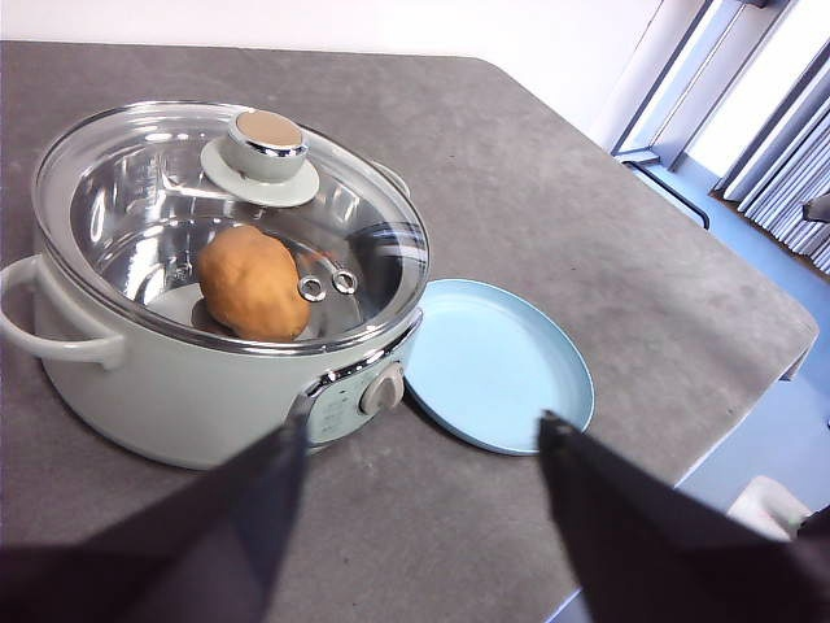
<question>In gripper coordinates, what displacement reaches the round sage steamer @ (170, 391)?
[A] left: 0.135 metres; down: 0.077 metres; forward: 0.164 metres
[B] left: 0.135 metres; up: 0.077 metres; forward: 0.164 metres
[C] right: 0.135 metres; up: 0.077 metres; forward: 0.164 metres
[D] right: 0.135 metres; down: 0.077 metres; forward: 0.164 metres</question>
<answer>[A]</answer>
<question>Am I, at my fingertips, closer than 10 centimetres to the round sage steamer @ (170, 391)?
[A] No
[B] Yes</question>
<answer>[A]</answer>
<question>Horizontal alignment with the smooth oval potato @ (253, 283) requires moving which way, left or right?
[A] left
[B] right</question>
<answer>[A]</answer>
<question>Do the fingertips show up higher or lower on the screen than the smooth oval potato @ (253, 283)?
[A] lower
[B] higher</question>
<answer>[A]</answer>
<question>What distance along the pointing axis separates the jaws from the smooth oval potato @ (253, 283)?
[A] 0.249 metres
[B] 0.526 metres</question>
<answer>[A]</answer>
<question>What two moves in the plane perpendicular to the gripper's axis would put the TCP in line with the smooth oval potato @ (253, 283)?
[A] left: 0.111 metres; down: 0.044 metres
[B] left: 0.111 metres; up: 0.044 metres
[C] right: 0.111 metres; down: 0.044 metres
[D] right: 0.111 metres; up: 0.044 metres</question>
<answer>[A]</answer>
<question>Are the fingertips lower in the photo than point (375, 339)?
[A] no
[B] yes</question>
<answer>[B]</answer>
